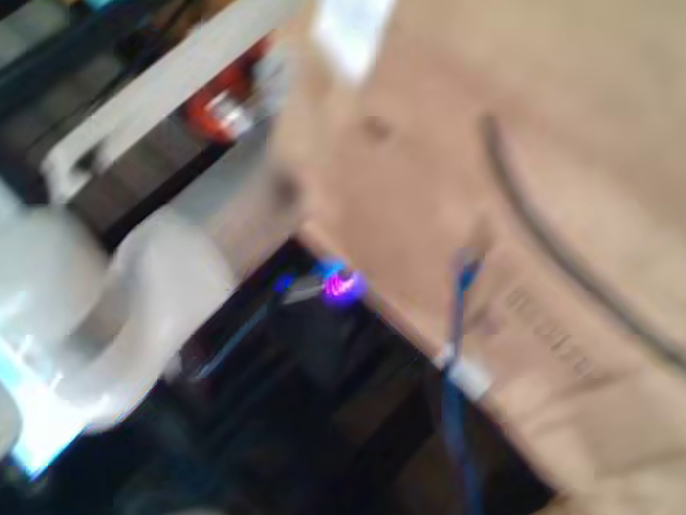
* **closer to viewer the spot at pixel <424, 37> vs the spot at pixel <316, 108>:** spot at pixel <424, 37>
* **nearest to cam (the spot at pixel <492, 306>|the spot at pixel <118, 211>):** spot at pixel <492, 306>
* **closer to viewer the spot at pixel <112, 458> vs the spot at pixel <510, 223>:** spot at pixel <510, 223>
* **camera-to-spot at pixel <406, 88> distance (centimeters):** 49.3
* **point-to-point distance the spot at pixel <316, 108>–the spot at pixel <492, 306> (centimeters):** 19.1
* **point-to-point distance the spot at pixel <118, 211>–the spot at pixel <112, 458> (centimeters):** 78.7
